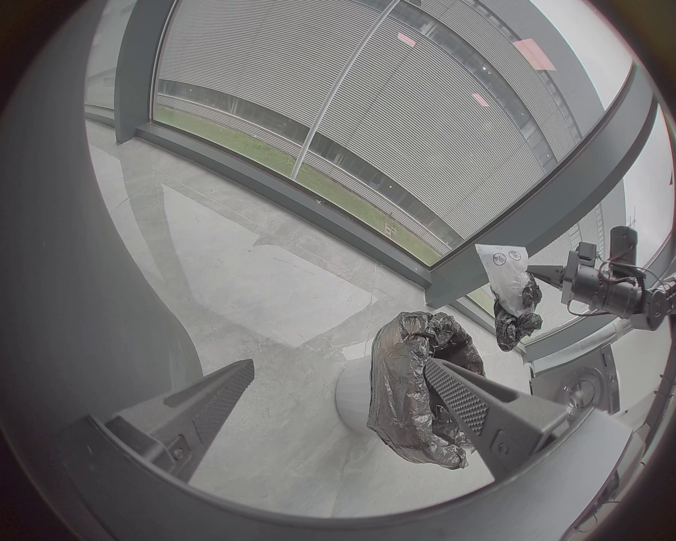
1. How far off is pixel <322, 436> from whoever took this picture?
Approximately 30.2 centimeters.
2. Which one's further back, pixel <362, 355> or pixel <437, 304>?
Pixel <437, 304> is further.
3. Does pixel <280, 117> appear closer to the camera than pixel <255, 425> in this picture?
No.
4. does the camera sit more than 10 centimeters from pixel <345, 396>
Yes.
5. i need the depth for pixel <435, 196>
It's about 53.1 centimeters away.
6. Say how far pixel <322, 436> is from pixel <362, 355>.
That's roughly 21.7 centimeters.
